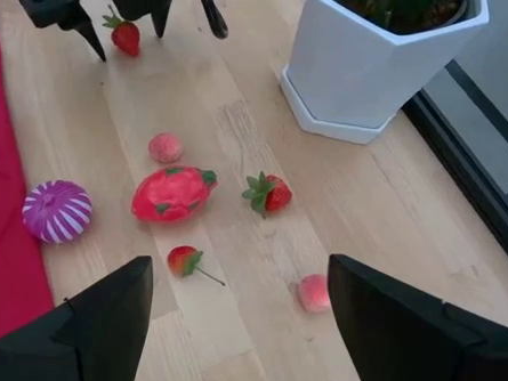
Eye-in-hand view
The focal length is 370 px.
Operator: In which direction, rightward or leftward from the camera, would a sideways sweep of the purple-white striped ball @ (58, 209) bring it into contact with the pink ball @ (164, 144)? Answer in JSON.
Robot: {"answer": "rightward"}
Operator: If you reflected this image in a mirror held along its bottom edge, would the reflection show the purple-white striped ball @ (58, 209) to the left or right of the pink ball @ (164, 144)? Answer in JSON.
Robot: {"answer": "left"}
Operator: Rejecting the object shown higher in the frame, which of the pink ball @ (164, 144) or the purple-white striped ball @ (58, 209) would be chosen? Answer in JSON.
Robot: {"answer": "the purple-white striped ball"}
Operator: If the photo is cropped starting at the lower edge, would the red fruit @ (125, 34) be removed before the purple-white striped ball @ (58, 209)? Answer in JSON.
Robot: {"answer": "no"}
